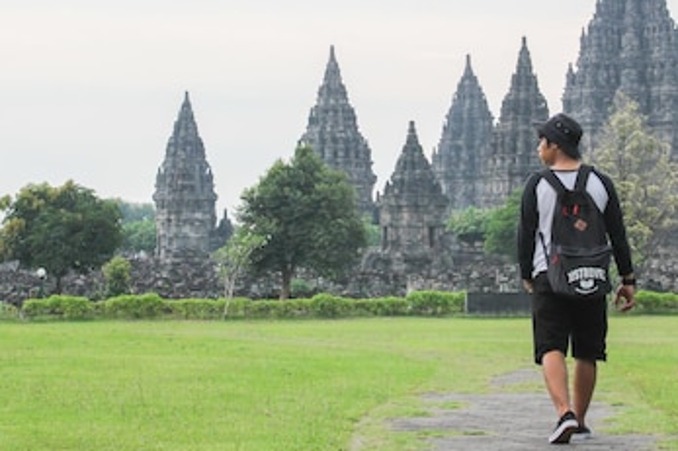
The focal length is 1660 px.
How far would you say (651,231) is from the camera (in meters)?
77.1

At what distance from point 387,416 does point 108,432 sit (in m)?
2.88

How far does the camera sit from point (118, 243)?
69.2 meters

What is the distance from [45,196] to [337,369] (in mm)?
47641

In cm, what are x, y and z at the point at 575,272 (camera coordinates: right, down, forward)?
(169, 33, 1183)

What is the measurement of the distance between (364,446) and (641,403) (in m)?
5.04

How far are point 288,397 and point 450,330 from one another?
76.7 ft

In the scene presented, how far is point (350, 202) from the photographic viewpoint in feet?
231

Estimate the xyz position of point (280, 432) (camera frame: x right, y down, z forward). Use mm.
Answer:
(-476, 1682, 13560)

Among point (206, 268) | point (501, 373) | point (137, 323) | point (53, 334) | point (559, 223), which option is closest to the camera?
point (559, 223)

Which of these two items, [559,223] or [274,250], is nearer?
[559,223]

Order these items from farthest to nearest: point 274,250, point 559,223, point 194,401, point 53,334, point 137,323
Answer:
point 274,250 → point 137,323 → point 53,334 → point 194,401 → point 559,223

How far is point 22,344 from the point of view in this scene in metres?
28.9

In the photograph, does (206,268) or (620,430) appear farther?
(206,268)

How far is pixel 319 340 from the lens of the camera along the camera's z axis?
110 feet

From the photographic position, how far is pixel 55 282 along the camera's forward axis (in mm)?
71150

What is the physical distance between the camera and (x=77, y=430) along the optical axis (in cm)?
1369

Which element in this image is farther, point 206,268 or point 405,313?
point 206,268

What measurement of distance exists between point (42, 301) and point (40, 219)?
1589 centimetres

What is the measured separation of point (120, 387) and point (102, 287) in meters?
52.5

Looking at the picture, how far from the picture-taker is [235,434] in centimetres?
1346

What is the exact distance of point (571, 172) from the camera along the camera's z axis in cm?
1225

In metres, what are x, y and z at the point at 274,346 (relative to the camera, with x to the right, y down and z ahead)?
(-1.15, 2.15, 29.62)
